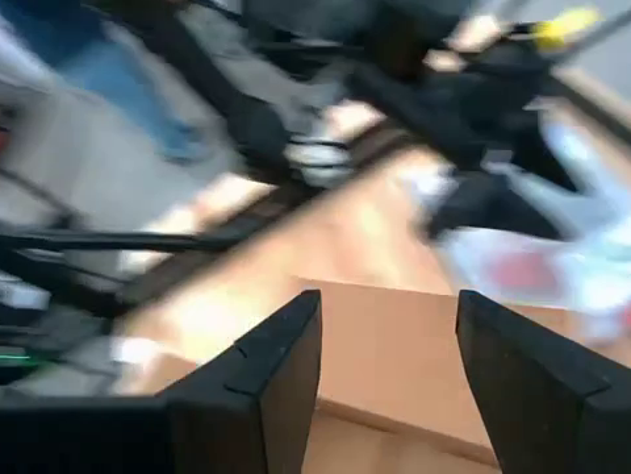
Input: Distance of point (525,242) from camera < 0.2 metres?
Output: No.
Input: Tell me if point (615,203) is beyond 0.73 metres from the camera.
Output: No.
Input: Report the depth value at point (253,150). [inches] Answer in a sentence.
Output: Point (253,150) appears at a camera distance of 21.4 inches.
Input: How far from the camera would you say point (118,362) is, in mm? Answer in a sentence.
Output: The distance between the lens and point (118,362) is 675 millimetres.
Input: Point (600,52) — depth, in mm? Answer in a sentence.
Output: The distance from the camera to point (600,52) is 1509 millimetres.
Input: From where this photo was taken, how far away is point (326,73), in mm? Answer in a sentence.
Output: Measured from the camera, point (326,73) is 325 millimetres away.
